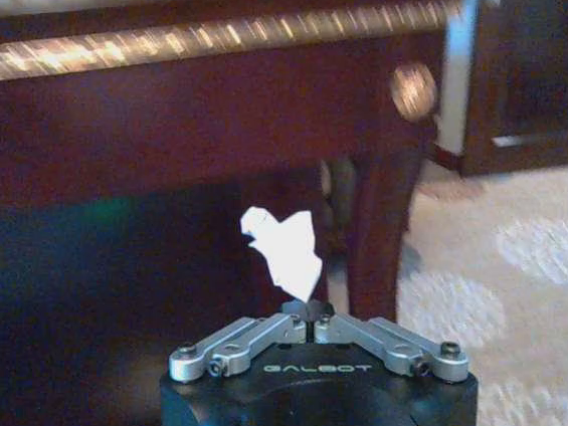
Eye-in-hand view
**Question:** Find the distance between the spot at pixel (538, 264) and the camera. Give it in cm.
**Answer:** 125.6 cm

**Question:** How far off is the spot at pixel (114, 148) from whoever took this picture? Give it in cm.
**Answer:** 32.4 cm

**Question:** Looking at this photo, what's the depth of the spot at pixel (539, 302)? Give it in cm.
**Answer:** 109.9 cm

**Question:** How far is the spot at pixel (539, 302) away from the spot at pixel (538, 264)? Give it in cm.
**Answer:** 20.5 cm

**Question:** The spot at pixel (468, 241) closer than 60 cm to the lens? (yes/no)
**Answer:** no

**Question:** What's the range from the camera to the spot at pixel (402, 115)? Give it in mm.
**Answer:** 375 mm

